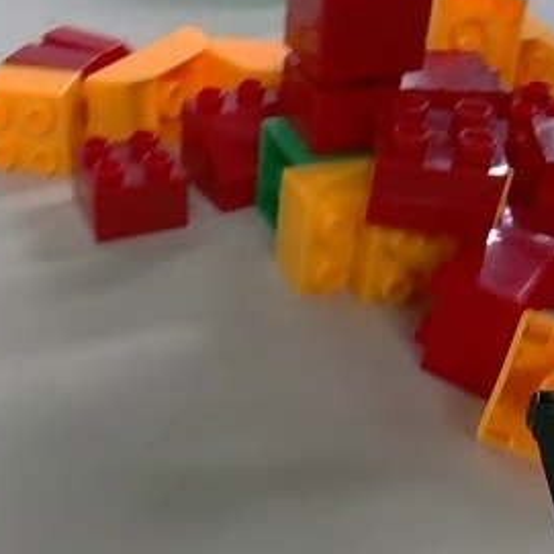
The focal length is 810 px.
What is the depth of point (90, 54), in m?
0.30
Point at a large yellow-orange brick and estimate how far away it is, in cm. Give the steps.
Pixel: (31, 119)
Edge pixels: (29, 68), (29, 170)
Size in pixels = 170 - 68 = 102 px
Actual size ≈ 3.6 cm
Distance = focal length · actual size / size in pixels = 810 · 3.6 / 102 = 28.6 cm
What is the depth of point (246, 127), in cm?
27.1
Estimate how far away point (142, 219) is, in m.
0.27
